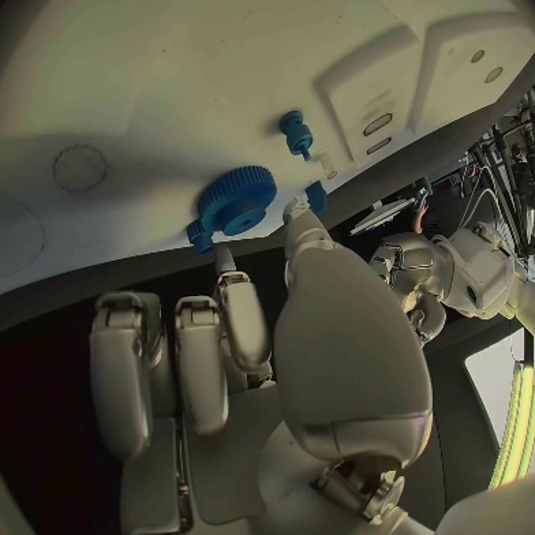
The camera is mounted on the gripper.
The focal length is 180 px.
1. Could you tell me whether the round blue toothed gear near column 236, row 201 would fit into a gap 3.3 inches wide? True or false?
True.
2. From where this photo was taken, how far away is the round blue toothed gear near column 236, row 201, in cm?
That's 11.6 centimeters.
